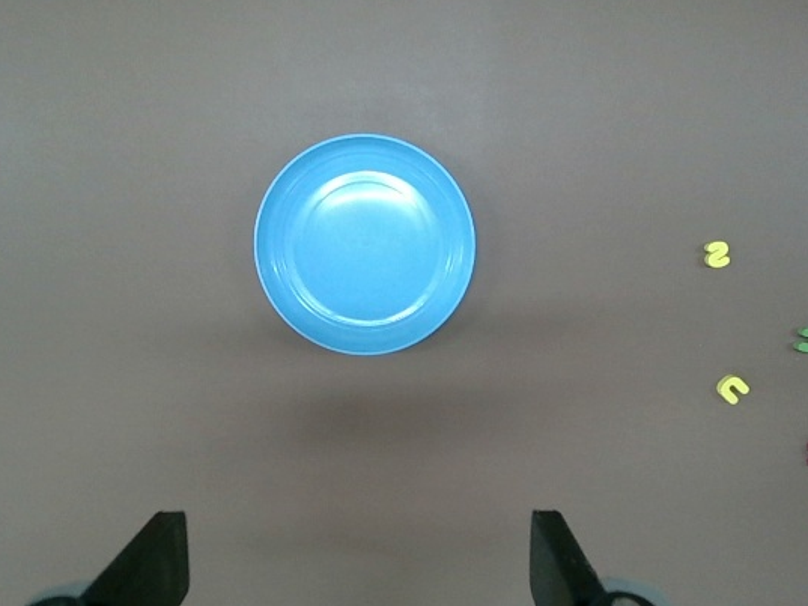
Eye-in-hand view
forward gap from the fingertips along the gripper's pointing direction to the blue plate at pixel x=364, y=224	0.380 m
Tool tip up/down in camera frame to the blue plate	up
